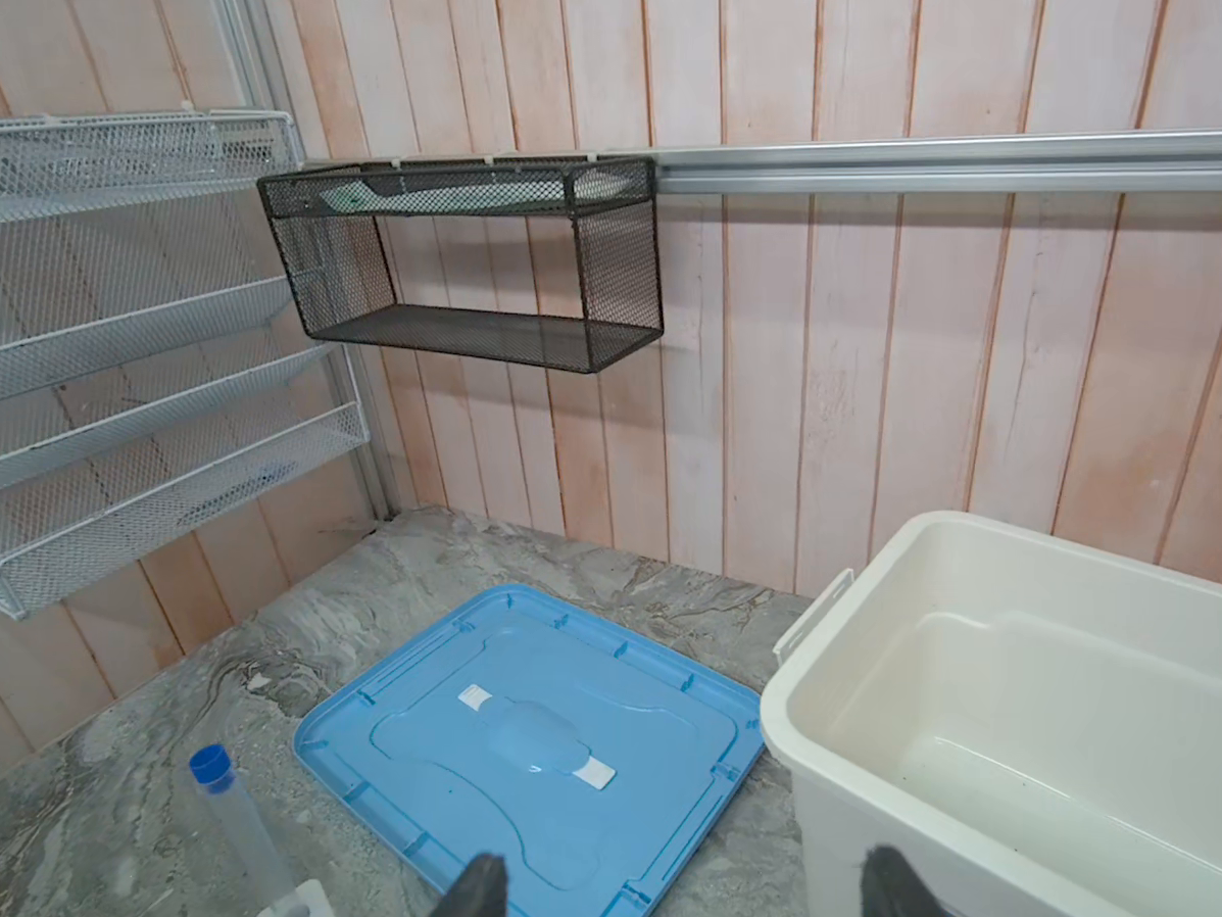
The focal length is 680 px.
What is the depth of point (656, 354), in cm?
65.6
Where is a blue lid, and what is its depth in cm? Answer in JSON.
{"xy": [535, 735], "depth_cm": 54.3}
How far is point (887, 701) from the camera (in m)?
0.451
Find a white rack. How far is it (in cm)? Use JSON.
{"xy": [31, 285], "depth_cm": 58.0}
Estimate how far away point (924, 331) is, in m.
0.535
